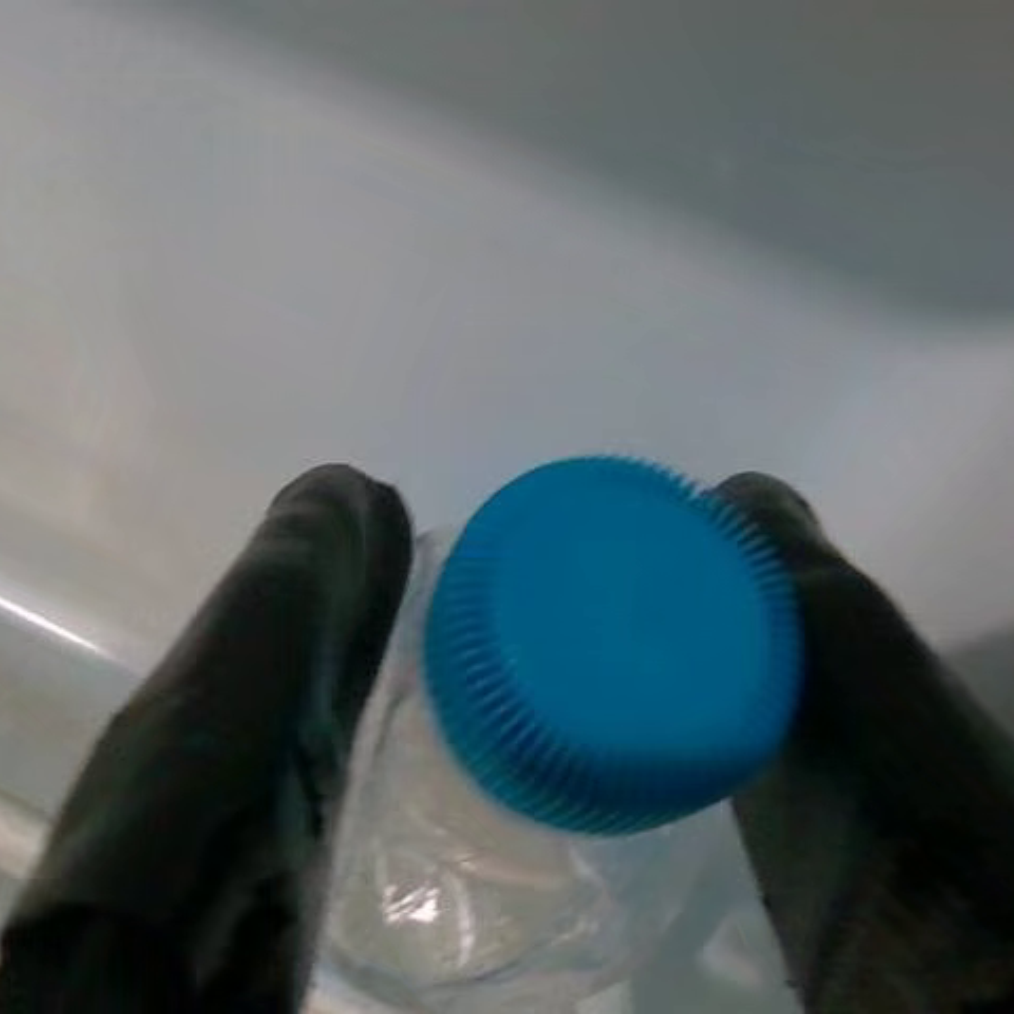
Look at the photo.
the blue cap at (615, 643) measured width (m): 0.030
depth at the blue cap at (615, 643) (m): 0.067
